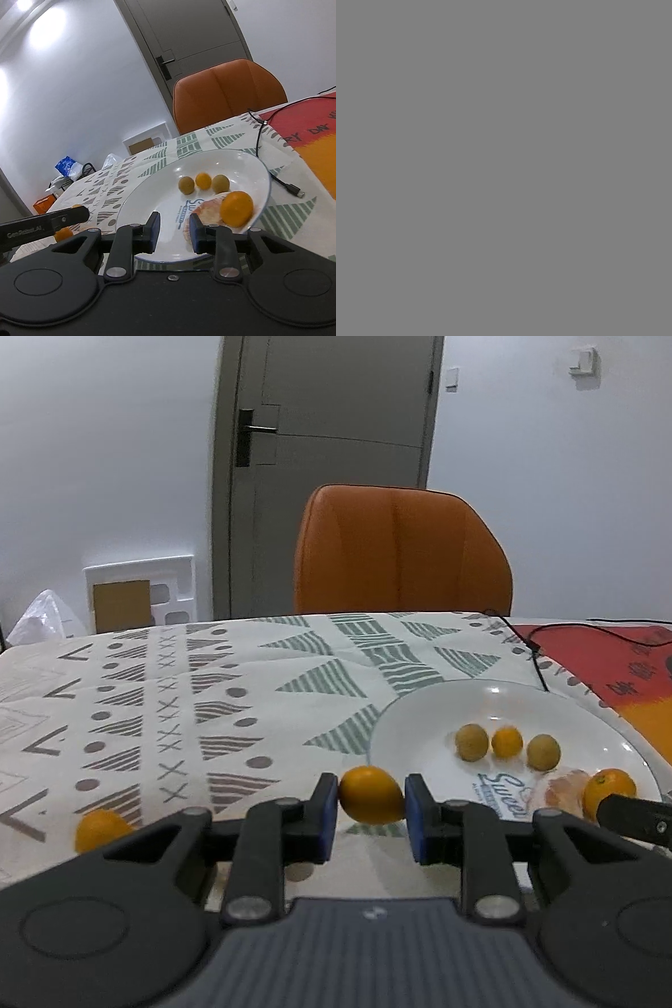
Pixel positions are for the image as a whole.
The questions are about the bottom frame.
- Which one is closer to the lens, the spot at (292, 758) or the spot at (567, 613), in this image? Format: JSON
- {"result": "spot at (292, 758)"}
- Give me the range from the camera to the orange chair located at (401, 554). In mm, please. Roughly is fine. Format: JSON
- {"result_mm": 820}
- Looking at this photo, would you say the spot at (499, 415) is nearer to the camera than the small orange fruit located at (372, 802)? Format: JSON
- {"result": false}
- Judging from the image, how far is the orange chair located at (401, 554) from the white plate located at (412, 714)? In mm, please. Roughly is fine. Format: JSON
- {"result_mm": 587}
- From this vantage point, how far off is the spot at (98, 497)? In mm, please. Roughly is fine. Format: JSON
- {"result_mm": 1340}
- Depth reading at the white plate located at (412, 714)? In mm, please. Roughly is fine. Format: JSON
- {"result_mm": 302}
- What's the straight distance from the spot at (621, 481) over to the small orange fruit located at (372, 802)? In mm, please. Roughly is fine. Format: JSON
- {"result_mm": 1042}
